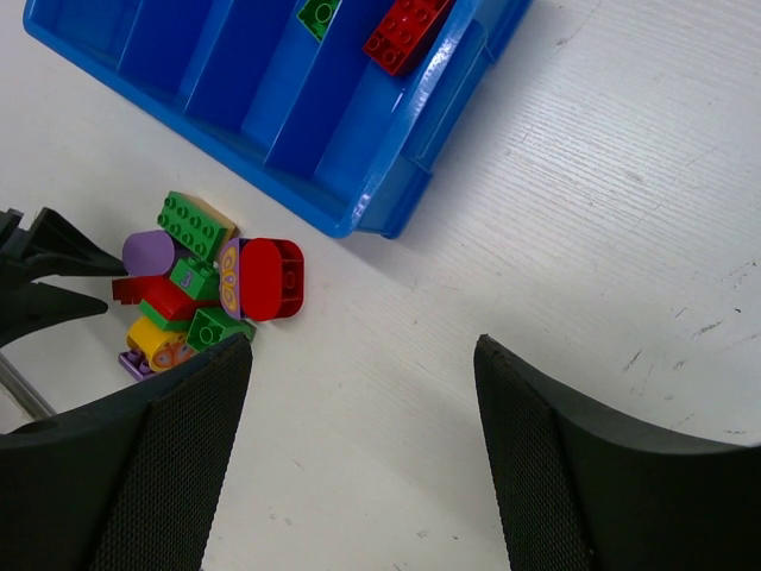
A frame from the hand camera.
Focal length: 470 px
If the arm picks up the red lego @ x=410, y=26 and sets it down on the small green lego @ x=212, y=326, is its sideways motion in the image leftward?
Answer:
yes
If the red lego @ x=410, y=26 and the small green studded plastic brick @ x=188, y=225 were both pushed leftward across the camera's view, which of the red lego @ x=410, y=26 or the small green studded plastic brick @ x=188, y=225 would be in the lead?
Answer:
the small green studded plastic brick
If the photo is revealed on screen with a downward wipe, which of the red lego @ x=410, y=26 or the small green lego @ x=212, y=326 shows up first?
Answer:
the red lego
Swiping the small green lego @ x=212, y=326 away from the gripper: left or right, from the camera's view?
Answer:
left
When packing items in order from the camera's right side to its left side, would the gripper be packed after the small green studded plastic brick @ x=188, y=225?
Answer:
no
